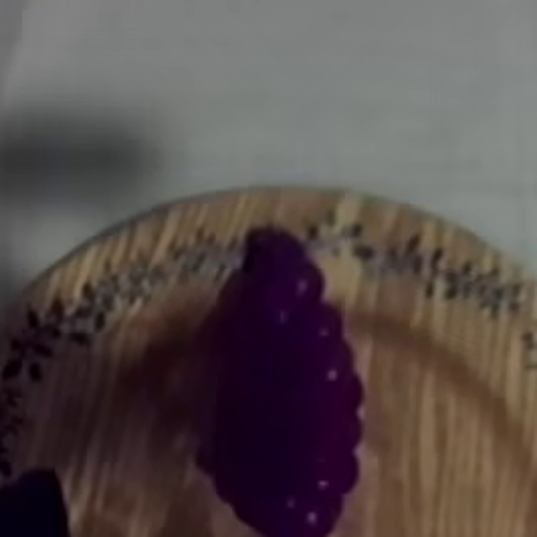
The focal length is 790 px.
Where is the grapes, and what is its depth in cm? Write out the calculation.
Pixel: (285, 396)
Edge pixels: (204, 396), (360, 411)
Size in pixels = sqrt((360 - 204)^2 + (411 - 396)^2) = 157 px
True size ≈ 7.1 cm
Distance = focal length * true size / size in pixels = 790 * 7.1 / 157 = 35.7 cm
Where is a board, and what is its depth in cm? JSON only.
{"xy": [465, 428], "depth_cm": 36.2}
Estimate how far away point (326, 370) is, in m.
0.35
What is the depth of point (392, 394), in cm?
35.9
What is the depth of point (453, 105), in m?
0.37
